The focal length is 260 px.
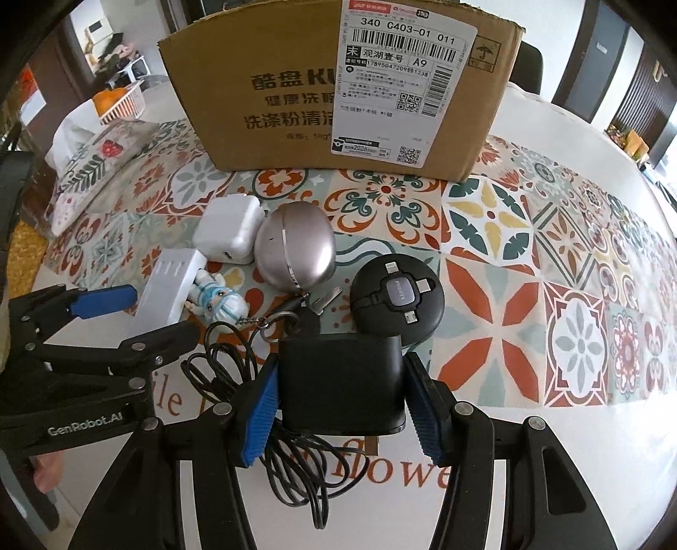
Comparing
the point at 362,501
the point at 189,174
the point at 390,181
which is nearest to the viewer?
the point at 362,501

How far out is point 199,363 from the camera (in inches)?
5.86

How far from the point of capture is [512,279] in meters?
0.163

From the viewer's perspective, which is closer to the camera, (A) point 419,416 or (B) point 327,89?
(A) point 419,416

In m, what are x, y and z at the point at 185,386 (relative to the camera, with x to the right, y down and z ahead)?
(-0.105, 0.064, 0.144)

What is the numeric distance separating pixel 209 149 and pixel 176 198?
0.205 ft

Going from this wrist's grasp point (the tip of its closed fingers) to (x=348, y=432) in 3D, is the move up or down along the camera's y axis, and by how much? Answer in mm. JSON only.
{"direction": "down", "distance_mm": 19}

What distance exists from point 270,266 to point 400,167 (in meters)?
0.131

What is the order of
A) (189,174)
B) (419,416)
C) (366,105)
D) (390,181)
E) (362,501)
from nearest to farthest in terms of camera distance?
1. (419,416)
2. (362,501)
3. (366,105)
4. (390,181)
5. (189,174)

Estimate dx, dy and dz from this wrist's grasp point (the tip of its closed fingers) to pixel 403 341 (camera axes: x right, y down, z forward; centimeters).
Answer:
(3.0, -1.1, 0.0)

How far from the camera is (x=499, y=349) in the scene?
0.476 feet

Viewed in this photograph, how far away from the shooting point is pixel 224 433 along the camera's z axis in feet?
0.208

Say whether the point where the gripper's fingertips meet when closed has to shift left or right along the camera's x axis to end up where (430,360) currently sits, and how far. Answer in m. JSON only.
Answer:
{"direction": "right", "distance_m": 0.052}

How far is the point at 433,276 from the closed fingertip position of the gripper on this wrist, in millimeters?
68

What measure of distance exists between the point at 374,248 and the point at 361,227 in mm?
19

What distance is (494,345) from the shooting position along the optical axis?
0.147 meters

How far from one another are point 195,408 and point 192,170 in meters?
0.230

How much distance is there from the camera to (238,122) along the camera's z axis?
0.157 m

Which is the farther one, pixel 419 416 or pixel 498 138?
pixel 498 138

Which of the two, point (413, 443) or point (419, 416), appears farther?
point (413, 443)

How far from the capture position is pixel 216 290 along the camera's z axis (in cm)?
14.2

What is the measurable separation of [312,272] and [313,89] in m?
0.120

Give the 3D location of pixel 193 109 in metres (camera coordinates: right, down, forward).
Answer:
(-0.115, -0.141, 0.140)

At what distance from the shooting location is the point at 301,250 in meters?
0.145

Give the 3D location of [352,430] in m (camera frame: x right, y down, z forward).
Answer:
(0.004, 0.055, 0.092)

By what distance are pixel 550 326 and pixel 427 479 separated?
0.138 metres

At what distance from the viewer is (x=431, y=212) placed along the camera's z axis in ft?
0.612
